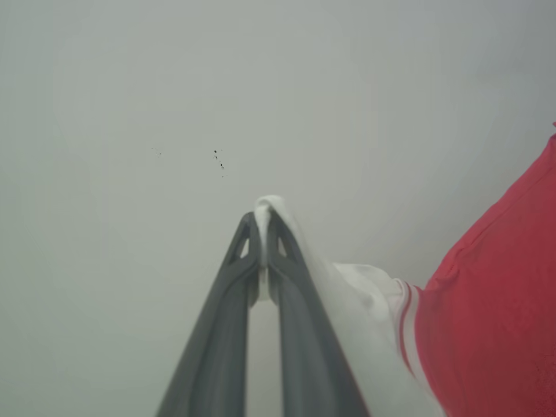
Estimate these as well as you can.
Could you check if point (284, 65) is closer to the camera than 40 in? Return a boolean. true
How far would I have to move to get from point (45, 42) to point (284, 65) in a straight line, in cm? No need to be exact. Just about 37 cm.
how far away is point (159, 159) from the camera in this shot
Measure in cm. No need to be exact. Somewhere near 43 cm.
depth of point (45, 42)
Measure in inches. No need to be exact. Close to 16 in.
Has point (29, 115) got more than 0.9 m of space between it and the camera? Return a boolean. false
